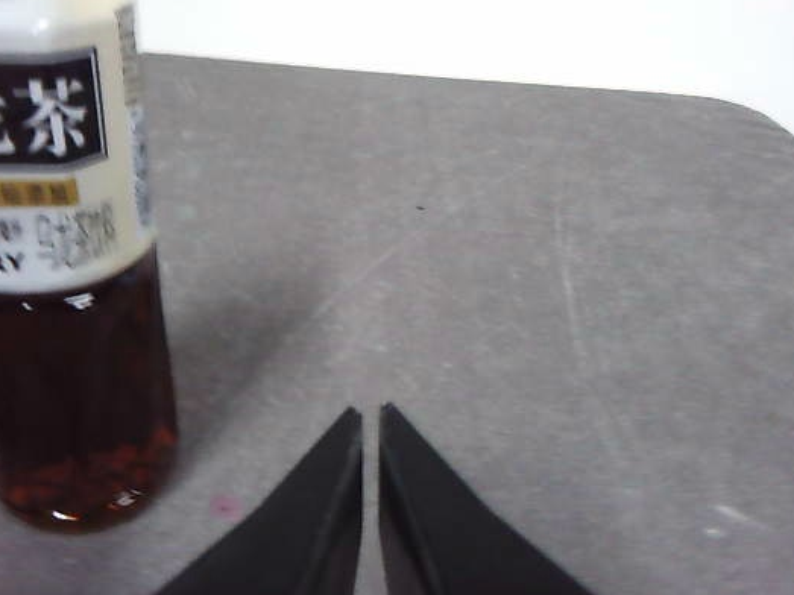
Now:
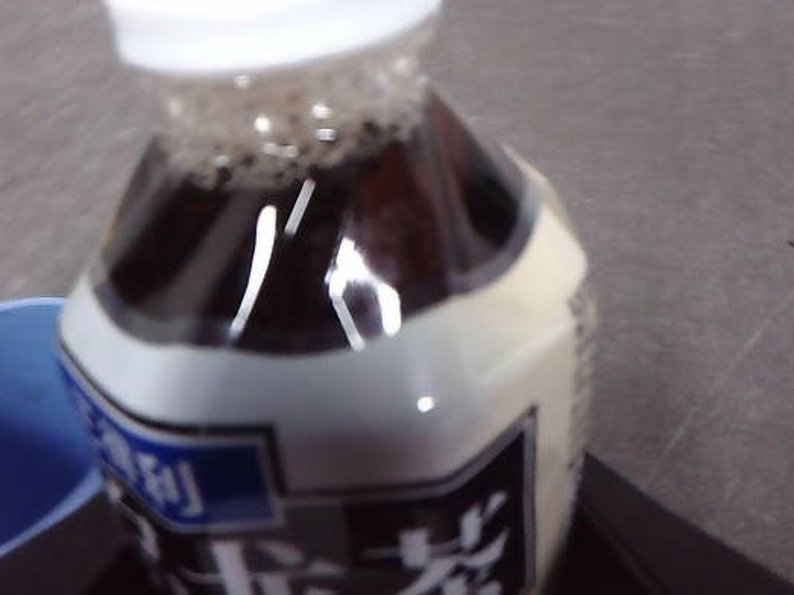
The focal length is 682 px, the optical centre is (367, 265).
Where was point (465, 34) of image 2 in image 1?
[192, 84]
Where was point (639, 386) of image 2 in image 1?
[298, 283]
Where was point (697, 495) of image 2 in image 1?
[330, 340]
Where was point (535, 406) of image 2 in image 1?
moved
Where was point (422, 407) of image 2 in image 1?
moved
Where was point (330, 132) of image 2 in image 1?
moved
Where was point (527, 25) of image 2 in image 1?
[244, 82]
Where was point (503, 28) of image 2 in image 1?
[224, 82]
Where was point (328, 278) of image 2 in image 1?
moved
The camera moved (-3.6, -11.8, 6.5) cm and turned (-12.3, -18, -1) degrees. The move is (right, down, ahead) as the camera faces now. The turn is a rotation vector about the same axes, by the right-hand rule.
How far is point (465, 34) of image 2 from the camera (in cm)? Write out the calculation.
Same point in image 1: (192, 84)
Lens distortion: small
Without the rotation = (192, 84) rotated by (12.3, 18, 1) degrees = (410, -79)
Shift in y = -79 - 34 = -113 px
Pixels from centre = -79 - 265 = -344 px
Depth = (focal length * move down - pixels from centre * move ahead) / shift = (682 * (-11.8) - (-344) * 6.5) / (-113) = (-8047.6 - (-2236)) / (-113) = -5811.6 / (-113) = 51.4 cm
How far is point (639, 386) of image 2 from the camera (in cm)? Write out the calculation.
Same point in image 1: (298, 283)
Lens distortion: small
Without the rotation = (298, 283) rotated by (12.3, 18, 1) degrees = (517, 133)
Shift in y = 133 - 386 = -253 px
Pixels from centre = 133 - 265 = -132 px
Depth = (focal length * move down - pixels from centre * move ahead) / shift = (682 * (-11.8) - (-132) * 6.5) / (-253) = (-8047.6 - (-858)) / (-253) = -7189.6 / (-253) = 28.4 cm
